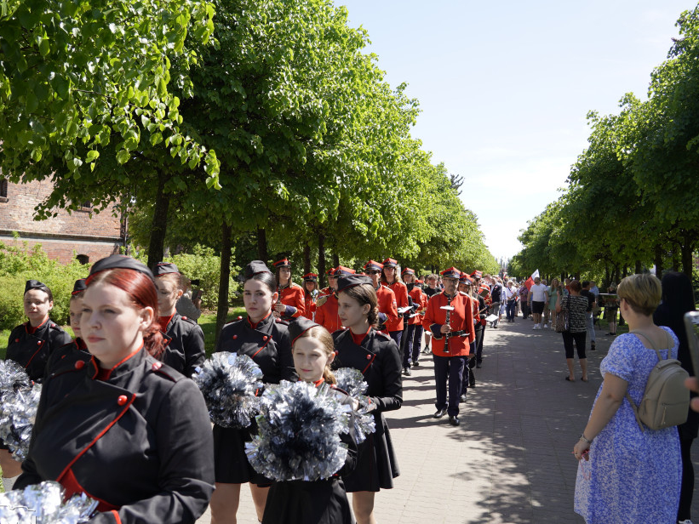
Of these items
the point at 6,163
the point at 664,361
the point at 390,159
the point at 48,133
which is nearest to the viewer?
the point at 664,361

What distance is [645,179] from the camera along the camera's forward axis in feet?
41.8

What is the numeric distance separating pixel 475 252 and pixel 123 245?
106 feet

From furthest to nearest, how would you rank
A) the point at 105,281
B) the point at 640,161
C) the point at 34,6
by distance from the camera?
1. the point at 640,161
2. the point at 34,6
3. the point at 105,281

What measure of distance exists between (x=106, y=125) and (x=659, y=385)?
5590 mm

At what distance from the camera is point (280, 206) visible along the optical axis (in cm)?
1198

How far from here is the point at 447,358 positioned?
891 centimetres

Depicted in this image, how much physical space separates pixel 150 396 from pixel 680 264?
950 inches

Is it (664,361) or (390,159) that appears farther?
(390,159)

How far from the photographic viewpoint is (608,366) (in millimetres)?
3606

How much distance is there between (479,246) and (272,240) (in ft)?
147

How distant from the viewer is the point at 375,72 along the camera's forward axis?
18685 millimetres

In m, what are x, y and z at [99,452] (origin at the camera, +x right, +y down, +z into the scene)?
(-0.82, 0.62, 1.88)

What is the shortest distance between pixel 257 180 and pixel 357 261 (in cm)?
2465

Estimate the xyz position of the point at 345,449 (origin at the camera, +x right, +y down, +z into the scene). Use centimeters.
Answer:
(-2, 92, 284)

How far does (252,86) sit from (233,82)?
2.15ft

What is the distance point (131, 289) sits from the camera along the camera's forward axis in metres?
2.10

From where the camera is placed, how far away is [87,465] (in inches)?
73.1

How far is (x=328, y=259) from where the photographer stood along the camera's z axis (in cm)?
3808

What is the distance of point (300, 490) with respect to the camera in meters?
2.97

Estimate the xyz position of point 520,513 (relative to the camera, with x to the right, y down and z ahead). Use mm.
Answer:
(1574, 2317, 5377)

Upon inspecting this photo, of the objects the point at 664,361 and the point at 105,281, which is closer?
the point at 105,281

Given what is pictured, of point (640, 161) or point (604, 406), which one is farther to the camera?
point (640, 161)
